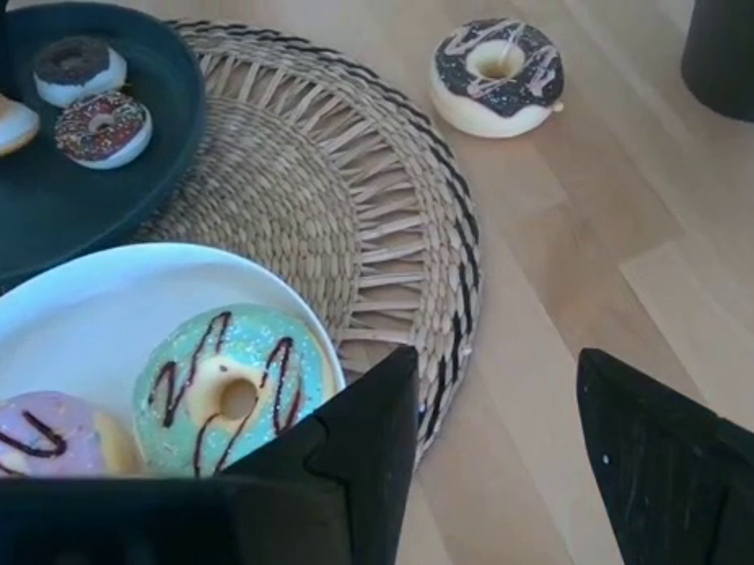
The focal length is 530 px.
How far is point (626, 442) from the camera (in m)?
0.083
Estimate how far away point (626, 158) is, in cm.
31.4
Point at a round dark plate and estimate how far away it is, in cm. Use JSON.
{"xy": [28, 210], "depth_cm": 28.4}
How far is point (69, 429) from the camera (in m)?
0.206
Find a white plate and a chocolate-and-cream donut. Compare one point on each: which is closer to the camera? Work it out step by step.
White plate: pixel (69, 332), depth ≈ 25.3 cm
Chocolate-and-cream donut: pixel (495, 88), depth ≈ 29.8 cm
Depths: 25.3 < 29.8
Closer: white plate
